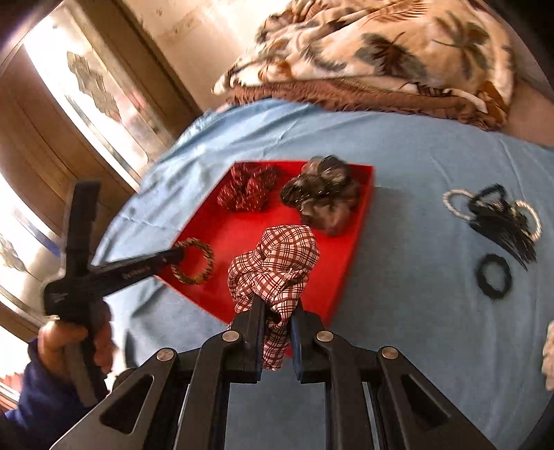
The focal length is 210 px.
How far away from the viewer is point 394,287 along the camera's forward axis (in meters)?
0.18

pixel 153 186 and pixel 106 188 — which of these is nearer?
pixel 153 186

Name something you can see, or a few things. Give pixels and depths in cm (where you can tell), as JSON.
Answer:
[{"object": "red tray", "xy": [221, 228], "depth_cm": 31.4}, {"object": "red-and-white plaid scrunchie", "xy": [277, 260], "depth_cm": 11.9}, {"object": "black hair tie", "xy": [493, 276]}, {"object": "leaf-patterned blanket", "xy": [374, 55]}]

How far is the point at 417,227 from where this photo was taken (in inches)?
8.05

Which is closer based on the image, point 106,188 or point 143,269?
point 143,269

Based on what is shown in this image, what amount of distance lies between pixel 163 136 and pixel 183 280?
101.8 centimetres

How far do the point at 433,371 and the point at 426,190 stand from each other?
0.715 feet

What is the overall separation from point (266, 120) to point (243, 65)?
0.27 meters

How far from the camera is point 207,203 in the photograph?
32.6 cm

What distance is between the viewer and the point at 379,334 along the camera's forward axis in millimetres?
163

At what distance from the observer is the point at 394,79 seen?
287 millimetres

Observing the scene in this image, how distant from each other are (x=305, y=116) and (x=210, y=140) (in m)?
0.29

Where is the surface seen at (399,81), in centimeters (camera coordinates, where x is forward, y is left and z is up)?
(28.6, -25.6, 32.0)

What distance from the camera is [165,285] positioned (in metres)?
0.29

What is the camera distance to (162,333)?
24.0 centimetres

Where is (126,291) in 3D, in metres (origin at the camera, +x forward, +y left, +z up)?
(0.326, 0.280, -0.101)

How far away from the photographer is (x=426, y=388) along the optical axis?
0.04m
